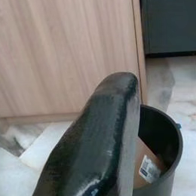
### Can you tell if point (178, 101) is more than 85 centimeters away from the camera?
yes

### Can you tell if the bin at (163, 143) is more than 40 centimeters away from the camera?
yes

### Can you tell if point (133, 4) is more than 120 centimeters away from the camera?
no

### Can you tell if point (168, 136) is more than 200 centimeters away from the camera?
no

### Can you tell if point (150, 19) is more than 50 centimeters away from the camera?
yes

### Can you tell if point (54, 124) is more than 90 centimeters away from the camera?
yes

